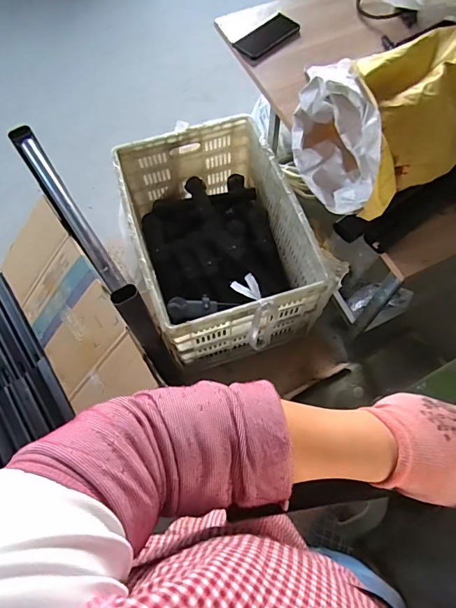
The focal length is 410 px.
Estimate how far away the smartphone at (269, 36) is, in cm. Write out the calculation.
Edge pixels: (241, 54), (292, 20)
Actual size across the view ≈ 15.0 cm
Size in pixels = √((292 − 241)² + (54 − 20)²) = 61 px
Depth = focal length × actual size ÷ size in pixels = 410 × 15.0 ÷ 61 = 100.8 cm
